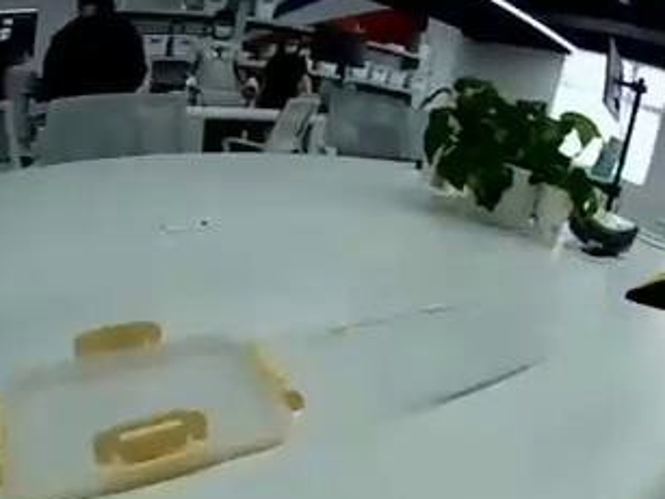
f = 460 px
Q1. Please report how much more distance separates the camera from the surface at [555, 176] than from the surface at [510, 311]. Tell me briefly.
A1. By about 340 mm.

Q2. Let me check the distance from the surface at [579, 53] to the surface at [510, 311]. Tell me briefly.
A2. Around 6129 mm, point to point.

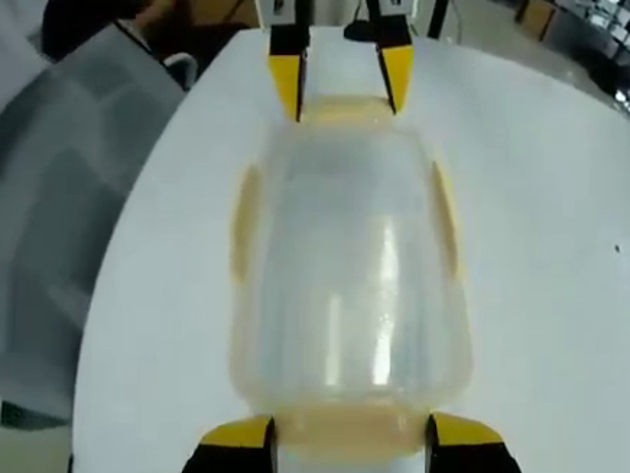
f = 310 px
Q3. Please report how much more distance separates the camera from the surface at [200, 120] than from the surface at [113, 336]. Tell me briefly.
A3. By about 140 mm.

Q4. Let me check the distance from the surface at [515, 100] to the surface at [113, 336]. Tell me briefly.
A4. Around 631 mm, point to point.

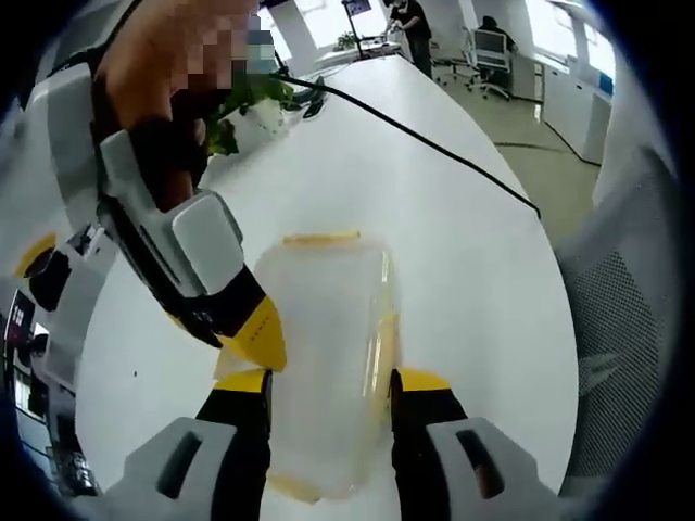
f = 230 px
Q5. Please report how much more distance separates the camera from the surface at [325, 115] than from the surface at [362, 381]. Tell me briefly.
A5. By about 347 mm.

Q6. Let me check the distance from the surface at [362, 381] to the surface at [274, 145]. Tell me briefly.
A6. Around 546 mm, point to point.

